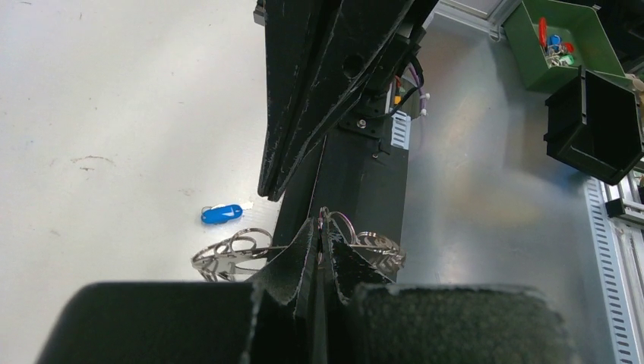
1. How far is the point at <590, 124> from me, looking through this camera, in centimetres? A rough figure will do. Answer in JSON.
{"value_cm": 60}
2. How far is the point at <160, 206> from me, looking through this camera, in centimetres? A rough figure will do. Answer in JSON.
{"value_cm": 38}
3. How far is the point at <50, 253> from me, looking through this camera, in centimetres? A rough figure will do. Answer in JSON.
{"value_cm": 34}
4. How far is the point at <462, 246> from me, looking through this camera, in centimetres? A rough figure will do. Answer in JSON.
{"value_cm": 46}
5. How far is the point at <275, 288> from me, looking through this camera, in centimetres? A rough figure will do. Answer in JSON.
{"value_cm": 7}
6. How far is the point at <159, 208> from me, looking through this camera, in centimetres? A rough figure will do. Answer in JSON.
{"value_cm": 38}
